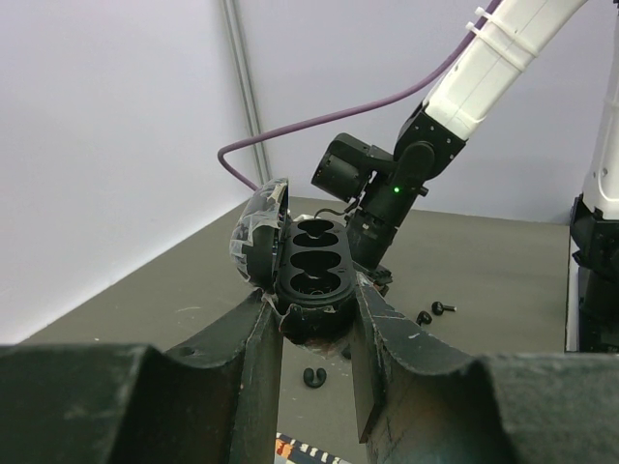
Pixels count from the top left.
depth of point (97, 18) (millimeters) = 641
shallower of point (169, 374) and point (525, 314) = point (169, 374)
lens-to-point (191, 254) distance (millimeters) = 760
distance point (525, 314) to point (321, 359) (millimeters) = 271
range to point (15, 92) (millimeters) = 560
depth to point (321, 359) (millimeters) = 468
